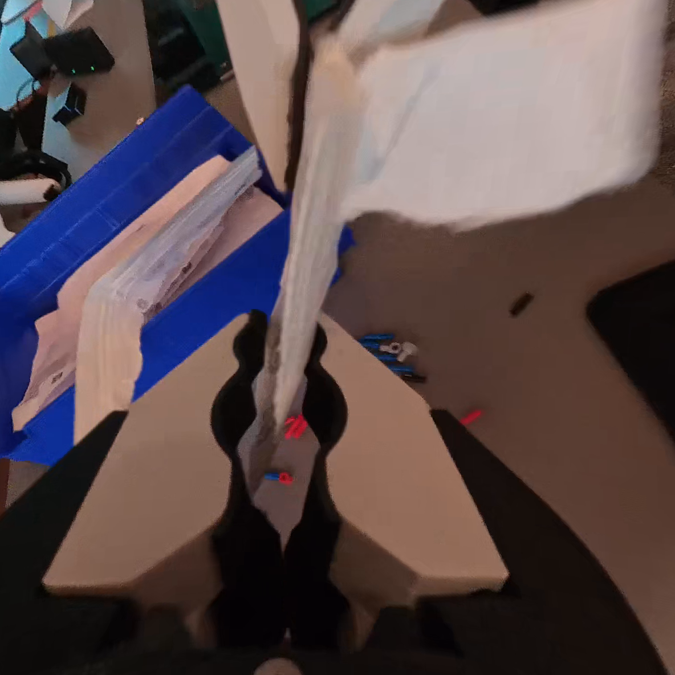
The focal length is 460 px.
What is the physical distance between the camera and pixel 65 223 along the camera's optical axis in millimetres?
411

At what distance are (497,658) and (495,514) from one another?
23 millimetres

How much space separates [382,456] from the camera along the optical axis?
85mm

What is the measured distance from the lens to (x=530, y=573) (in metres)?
0.07

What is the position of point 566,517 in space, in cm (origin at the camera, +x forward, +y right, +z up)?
(25.9, 12.2, -10.0)

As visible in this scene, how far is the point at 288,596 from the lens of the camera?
273 mm

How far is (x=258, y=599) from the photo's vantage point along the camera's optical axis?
274 millimetres

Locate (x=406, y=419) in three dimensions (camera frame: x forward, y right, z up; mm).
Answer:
(95, 13, -18)

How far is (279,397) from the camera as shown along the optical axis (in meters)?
0.11

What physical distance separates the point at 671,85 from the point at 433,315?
4.263 ft

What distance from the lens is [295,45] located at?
84 mm

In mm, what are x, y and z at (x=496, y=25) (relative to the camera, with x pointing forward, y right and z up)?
(73, 22, 44)

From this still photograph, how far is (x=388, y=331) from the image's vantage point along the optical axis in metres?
0.35

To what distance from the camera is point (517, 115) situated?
7.3cm
